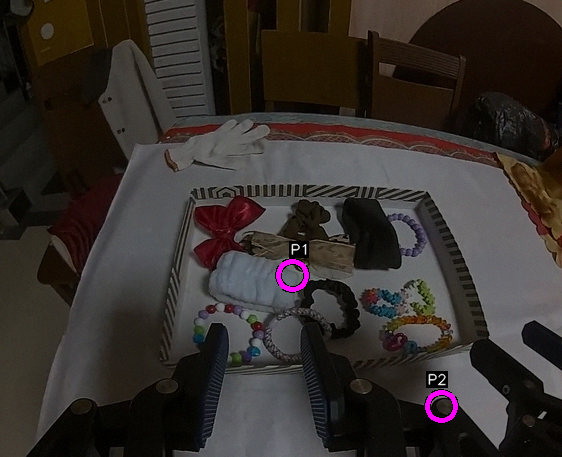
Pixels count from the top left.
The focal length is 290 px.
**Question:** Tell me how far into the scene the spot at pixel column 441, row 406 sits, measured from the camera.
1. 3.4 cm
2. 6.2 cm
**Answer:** 2

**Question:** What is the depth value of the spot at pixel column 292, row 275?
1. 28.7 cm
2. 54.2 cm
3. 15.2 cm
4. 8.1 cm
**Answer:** 1

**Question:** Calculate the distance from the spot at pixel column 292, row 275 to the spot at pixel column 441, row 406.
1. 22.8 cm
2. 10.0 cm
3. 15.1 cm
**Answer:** 1

